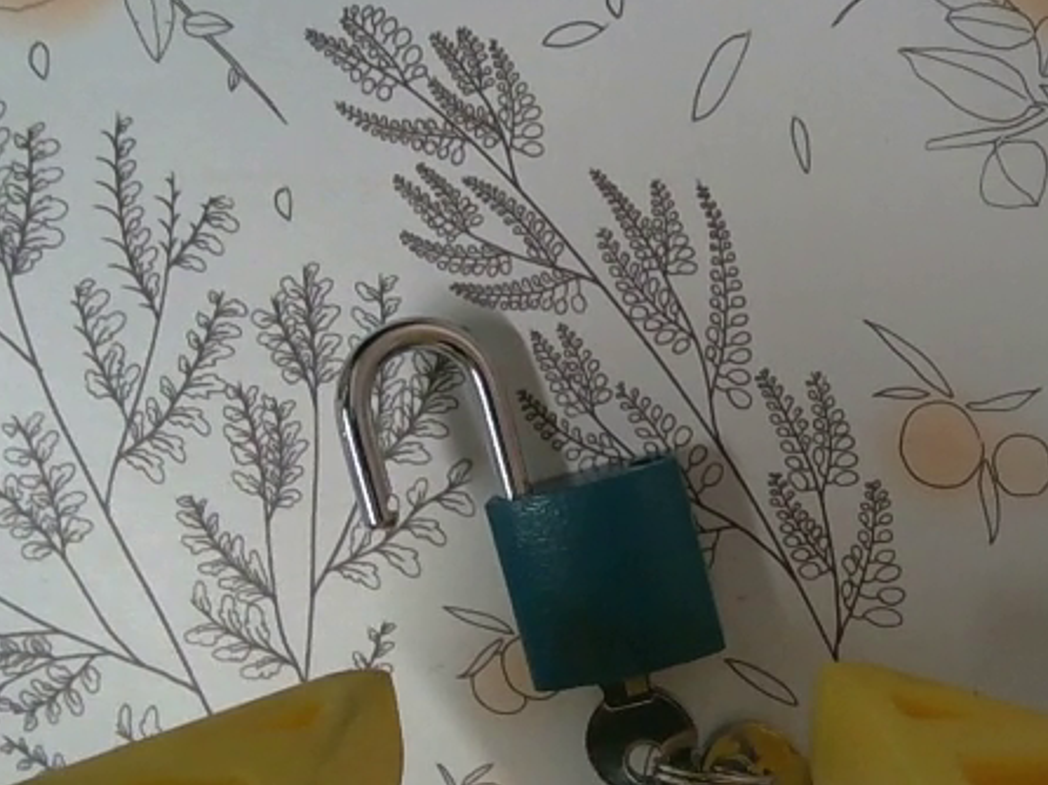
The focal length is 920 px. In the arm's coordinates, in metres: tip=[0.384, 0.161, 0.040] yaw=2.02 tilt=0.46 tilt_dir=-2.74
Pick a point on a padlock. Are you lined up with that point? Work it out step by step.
Padlock: at (600, 555)
Where the gripper would land: (598, 650)
Offset right in the image ≈ 0.000 m
Offset up in the image ≈ 0.012 m
Image right, in the arm's axes = (cos(yaw), sin(yaw)) = (cos(2.02), sin(2.02)) = (-0.434, 0.901)
Image up, in the arm's axes = (-sin(yaw), cos(yaw)) = (-0.901, -0.434)
Move = offset right × image right + offset up × image up = 0.000 × (-0.434, 0.901) + 0.012 × (-0.901, -0.434) = (-0.011, -0.005) m
Goal = tip + move = (0.384, 0.161) + (-0.011, -0.005) = (0.373, 0.156) m
Distance to move = √((-0.011)² + (-0.005)²) = 0.012 m
Lined up (within 0.02 m)? 0.012 < 0.02, so yes
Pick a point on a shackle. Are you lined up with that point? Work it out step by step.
Shackle: at (407, 337)
Where the gripper would land: (598, 650)
Offset right in the image ≈ -0.024 m
Offset up in the image ≈ 0.039 m
Image right, in the arm's axes = (cos(yaw), sin(yaw)) = (cos(2.02), sin(2.02)) = (-0.434, 0.901)
Image up, in the arm's axes = (-sin(yaw), cos(yaw)) = (-0.901, -0.434)
Move = offset right × image right + offset up × image up = -0.024 × (-0.434, 0.901) + 0.039 × (-0.901, -0.434) = (-0.025, -0.039) m
Goal = tip + move = (0.384, 0.161) + (-0.025, -0.039) = (0.359, 0.122) m
Distance to move = √((-0.025)² + (-0.039)²) = 0.046 m
Lined up (within 0.02 m)? 0.046 ≥ 0.02, so no
